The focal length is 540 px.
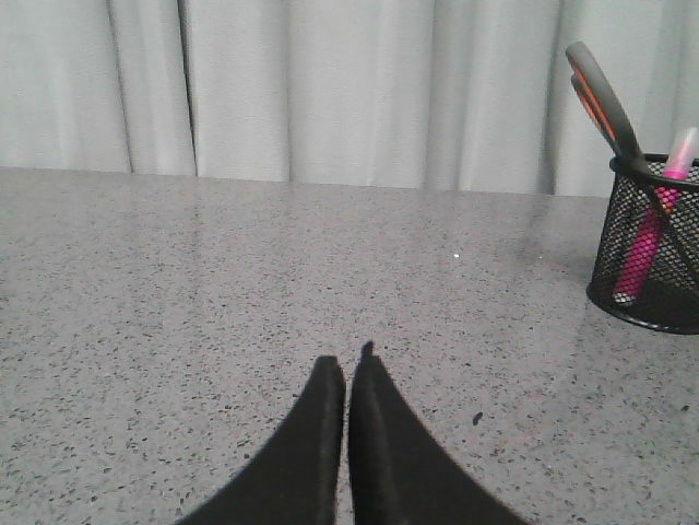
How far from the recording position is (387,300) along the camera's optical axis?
36.1 cm

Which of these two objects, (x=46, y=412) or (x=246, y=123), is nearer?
(x=46, y=412)

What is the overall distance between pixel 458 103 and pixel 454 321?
0.348 meters

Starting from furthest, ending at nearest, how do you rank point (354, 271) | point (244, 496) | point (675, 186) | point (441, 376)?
1. point (354, 271)
2. point (675, 186)
3. point (441, 376)
4. point (244, 496)

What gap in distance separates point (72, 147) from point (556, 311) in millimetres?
523

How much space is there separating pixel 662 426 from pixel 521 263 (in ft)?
0.633

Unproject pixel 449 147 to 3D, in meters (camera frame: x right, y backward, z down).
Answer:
(0.117, -0.636, -0.110)

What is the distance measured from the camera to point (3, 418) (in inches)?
9.41

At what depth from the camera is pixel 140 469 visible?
0.708 ft

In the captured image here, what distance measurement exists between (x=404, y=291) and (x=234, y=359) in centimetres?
13.6

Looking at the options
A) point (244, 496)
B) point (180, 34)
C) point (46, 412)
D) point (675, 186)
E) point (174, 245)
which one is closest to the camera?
point (244, 496)

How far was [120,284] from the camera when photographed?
36.2 centimetres

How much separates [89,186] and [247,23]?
235mm

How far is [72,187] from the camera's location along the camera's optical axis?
557 mm

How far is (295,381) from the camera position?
0.896 ft

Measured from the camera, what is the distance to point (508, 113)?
0.603m

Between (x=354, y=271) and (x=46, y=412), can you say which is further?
(x=354, y=271)

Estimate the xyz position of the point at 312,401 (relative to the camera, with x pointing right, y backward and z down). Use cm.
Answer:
(-0.6, -9.0, 2.7)

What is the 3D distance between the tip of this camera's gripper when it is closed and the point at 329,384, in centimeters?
2.1

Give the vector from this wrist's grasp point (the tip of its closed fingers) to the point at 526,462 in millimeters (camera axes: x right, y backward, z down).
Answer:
(75, -114, 61)

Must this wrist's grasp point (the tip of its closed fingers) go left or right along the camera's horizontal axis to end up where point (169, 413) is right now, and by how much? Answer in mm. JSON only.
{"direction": "left", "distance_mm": 82}

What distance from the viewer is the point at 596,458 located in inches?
9.22

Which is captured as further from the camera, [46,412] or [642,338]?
[642,338]

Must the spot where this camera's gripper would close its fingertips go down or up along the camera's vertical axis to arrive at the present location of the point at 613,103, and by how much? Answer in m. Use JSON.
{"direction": "up", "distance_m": 0.114}

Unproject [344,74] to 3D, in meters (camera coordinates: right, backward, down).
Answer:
(-0.006, -0.596, -0.183)

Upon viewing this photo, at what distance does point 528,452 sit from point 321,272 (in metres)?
0.201

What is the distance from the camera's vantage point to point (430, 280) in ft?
1.291
